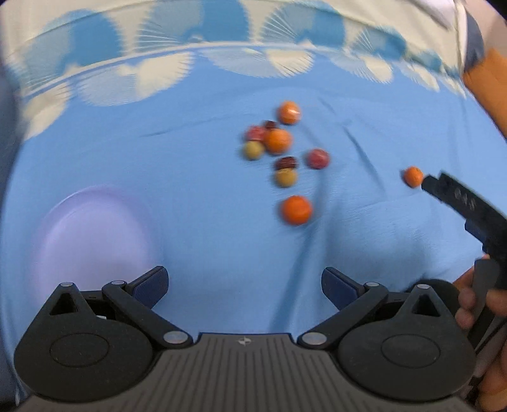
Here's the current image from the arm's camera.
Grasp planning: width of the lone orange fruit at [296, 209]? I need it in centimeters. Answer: 4.0 centimeters.
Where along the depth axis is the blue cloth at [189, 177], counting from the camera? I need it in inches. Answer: 12.4 inches.
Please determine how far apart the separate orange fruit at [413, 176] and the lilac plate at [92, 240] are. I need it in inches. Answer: 19.5 inches.
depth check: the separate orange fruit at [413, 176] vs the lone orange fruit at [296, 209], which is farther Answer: The separate orange fruit.
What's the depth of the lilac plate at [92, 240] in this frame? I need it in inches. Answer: 10.0 inches.
